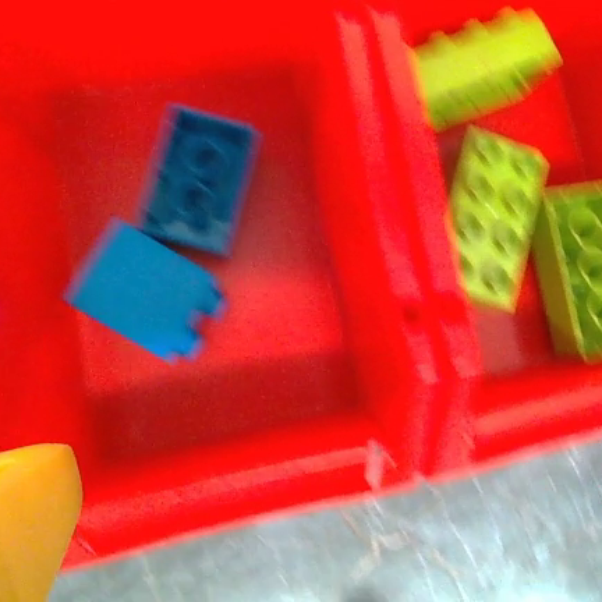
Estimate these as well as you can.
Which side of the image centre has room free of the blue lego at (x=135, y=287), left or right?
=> Right
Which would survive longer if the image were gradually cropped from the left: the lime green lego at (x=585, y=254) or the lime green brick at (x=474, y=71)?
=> The lime green lego
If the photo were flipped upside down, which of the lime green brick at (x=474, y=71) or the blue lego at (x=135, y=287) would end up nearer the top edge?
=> The blue lego
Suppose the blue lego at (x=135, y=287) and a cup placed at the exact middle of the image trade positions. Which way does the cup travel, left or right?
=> Left
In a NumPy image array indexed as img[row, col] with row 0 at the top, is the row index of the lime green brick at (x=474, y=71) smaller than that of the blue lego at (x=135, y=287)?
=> Yes
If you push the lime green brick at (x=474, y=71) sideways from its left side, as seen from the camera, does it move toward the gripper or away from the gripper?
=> Away from the gripper
